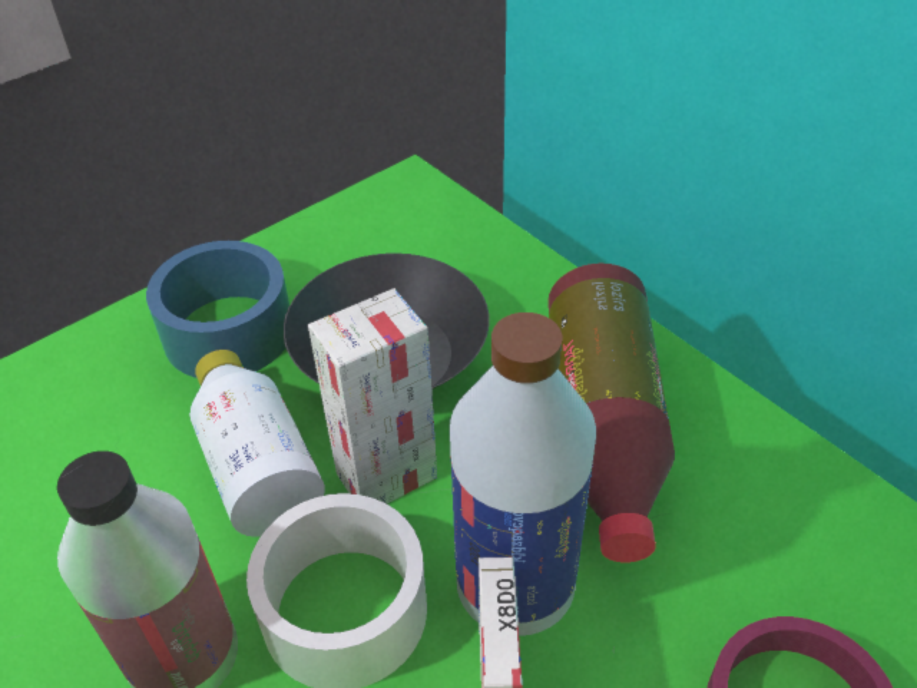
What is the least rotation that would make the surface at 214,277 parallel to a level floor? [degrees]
90°

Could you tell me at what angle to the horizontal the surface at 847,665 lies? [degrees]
90°

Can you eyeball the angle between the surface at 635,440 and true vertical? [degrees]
59°

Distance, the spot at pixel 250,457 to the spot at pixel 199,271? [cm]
20.4 centimeters

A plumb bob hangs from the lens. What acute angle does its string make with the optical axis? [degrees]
44°

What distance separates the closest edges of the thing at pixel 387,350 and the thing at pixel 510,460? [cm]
5.2 centimeters

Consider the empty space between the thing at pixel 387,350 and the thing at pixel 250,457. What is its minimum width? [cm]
1.4 centimeters

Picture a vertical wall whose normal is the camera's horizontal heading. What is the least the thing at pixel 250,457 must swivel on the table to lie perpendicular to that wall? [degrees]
26°

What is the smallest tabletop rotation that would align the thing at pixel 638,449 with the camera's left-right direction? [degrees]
89°

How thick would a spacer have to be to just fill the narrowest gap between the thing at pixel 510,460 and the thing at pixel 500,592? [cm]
0.6 centimeters

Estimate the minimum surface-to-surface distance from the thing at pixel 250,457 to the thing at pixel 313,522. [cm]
1.9 centimeters

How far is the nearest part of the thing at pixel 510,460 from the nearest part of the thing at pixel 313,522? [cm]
1.8 centimeters

